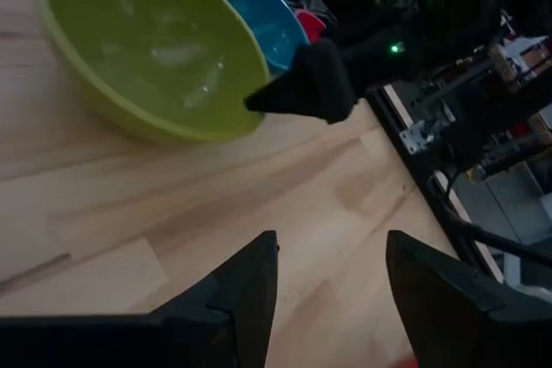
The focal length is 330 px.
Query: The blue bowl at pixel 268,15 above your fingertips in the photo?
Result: yes
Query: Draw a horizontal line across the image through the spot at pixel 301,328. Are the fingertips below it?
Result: no
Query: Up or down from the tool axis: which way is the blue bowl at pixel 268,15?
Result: up
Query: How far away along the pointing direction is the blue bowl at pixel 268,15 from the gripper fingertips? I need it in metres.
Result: 0.404 metres
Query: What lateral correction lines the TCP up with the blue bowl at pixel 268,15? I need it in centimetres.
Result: 6.3 centimetres to the left
